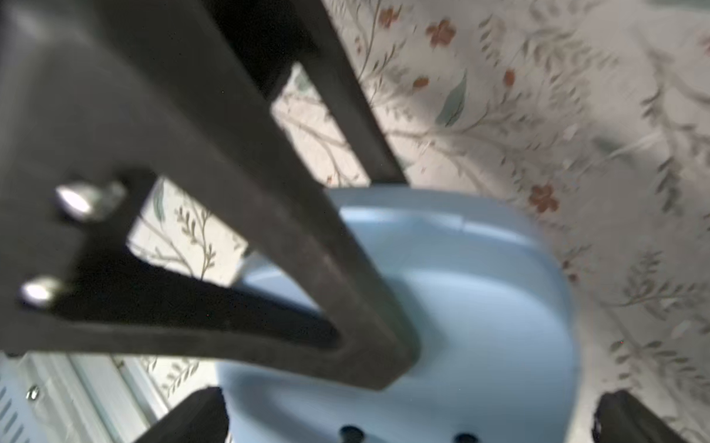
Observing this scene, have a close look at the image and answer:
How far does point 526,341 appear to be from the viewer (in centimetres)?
7.5

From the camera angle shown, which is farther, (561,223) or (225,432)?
(561,223)

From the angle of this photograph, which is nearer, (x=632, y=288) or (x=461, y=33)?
(x=632, y=288)

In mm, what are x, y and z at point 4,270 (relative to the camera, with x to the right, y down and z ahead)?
(-48, 6, 64)

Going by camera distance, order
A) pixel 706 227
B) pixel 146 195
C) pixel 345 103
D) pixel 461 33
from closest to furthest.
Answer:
pixel 146 195 → pixel 345 103 → pixel 706 227 → pixel 461 33

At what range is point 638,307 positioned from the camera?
6.53 inches

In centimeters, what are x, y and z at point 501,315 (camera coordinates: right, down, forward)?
(2.8, 1.7, 7.4)

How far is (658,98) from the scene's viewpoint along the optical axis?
6.52 inches

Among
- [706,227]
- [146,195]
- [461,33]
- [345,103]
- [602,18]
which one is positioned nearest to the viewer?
[146,195]

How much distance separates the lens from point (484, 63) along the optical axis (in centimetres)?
20.5

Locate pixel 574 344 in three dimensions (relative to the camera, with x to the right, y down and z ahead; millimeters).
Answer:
(43, 23, 74)

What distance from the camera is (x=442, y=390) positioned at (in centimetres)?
8.5

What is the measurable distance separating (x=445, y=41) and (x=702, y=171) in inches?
5.62

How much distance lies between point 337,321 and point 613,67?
0.616ft

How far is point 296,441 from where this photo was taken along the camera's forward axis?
104mm

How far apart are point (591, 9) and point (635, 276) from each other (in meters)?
0.127

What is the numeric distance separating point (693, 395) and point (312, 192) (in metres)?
0.191

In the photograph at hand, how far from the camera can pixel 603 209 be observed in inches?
6.85

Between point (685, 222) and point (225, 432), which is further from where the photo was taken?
point (685, 222)

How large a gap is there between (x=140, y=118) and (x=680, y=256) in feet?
0.670

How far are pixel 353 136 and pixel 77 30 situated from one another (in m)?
0.068

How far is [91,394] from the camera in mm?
311

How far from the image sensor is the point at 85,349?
0.080 meters
